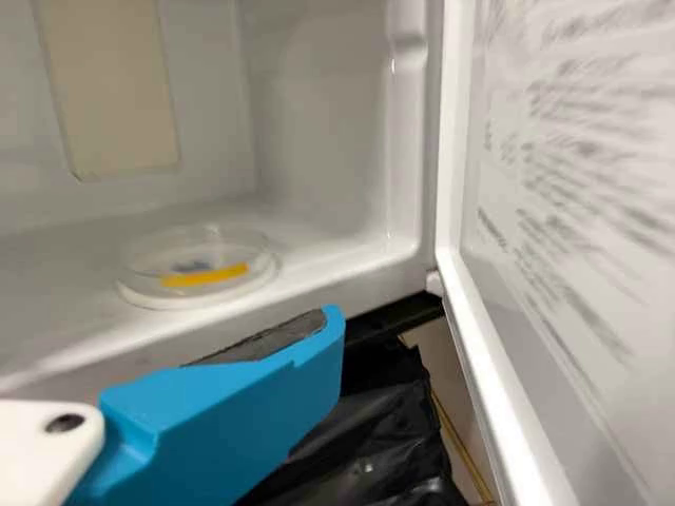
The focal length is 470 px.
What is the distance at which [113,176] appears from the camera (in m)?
0.444

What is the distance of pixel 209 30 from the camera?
445mm

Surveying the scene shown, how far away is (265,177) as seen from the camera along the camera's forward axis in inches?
19.87

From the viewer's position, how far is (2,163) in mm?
396

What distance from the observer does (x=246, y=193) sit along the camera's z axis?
51.7cm

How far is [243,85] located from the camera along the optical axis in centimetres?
47.7

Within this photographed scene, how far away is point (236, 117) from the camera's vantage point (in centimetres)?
49.0
